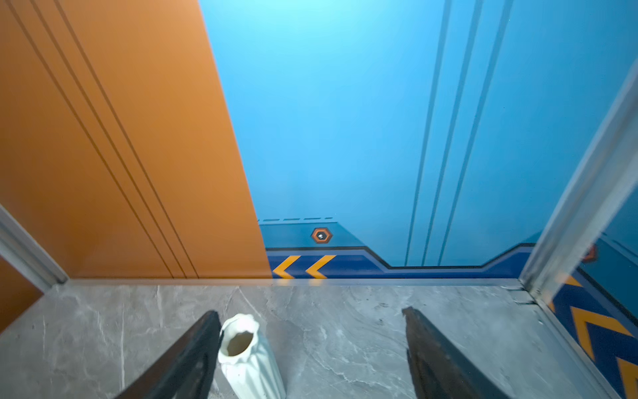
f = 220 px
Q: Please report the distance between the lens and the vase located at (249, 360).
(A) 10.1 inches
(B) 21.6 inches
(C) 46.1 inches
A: A
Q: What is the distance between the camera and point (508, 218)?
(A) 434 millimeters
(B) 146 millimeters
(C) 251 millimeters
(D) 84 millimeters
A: A
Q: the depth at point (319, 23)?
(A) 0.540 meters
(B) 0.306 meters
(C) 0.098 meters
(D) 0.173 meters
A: B
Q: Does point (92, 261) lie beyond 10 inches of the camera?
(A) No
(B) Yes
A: B
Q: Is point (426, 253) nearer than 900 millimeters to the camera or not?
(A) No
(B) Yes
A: B
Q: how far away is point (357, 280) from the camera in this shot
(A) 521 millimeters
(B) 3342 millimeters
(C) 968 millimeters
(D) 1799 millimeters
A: A
